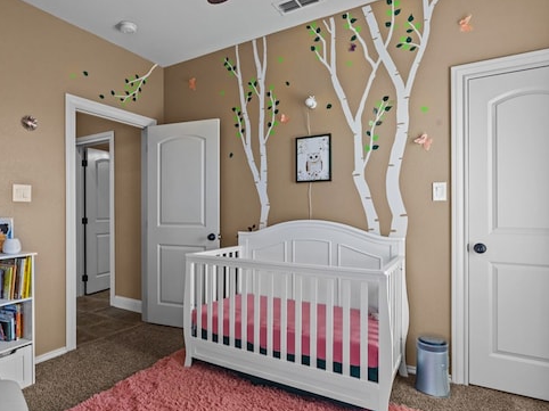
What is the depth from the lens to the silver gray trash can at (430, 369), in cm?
215.8
